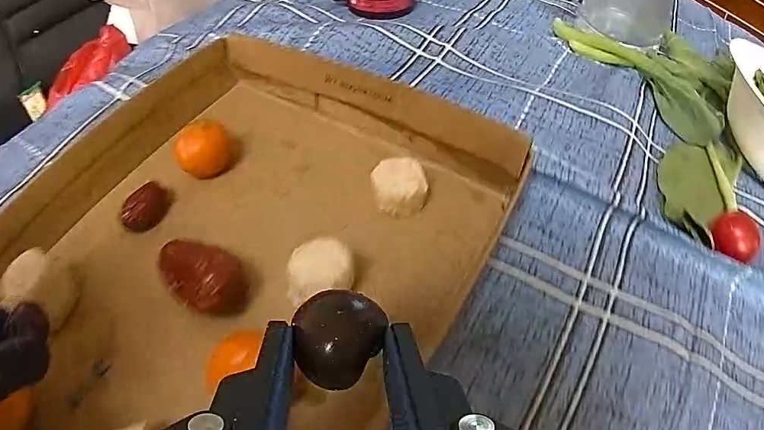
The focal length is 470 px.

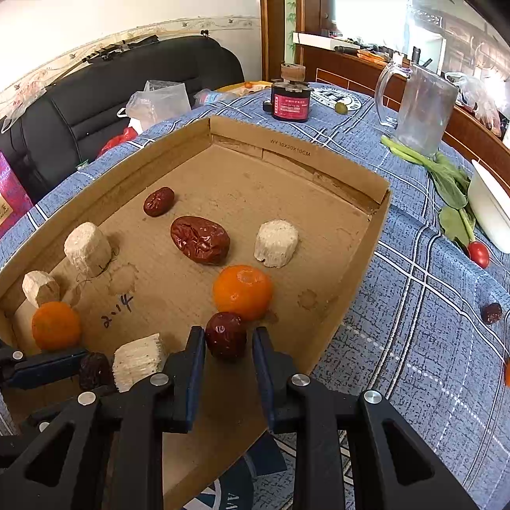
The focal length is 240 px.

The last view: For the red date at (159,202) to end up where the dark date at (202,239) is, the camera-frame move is 40 millimeters to the right, 36 millimeters down and 37 millimeters back.
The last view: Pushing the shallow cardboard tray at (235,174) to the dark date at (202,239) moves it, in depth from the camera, closer
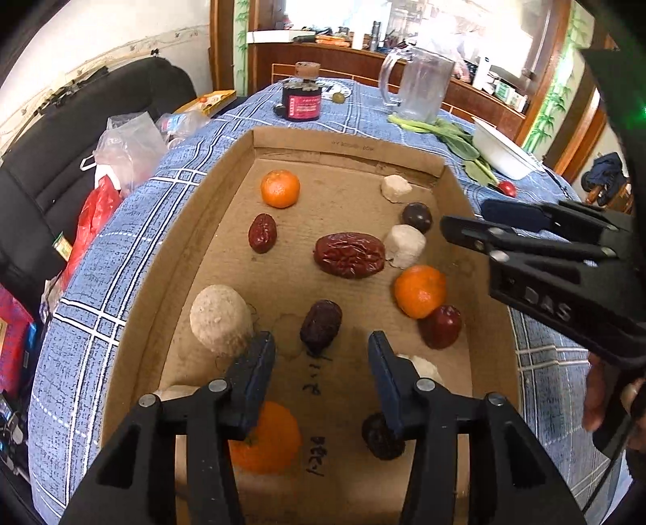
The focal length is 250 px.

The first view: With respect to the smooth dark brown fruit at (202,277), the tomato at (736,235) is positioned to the right in the frame.
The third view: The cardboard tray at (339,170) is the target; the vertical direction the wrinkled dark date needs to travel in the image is up.
